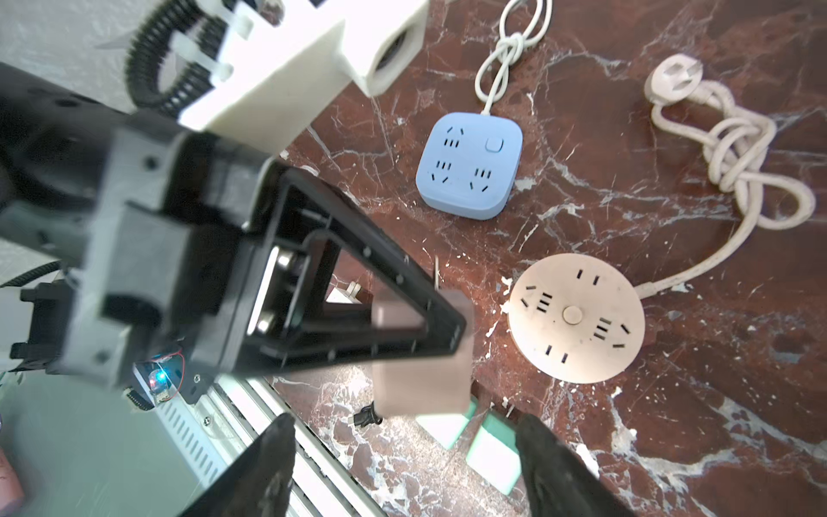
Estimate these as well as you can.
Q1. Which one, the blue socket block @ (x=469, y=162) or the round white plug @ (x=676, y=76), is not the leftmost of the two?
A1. the round white plug

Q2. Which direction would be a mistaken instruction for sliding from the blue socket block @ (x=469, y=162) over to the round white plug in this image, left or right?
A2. left

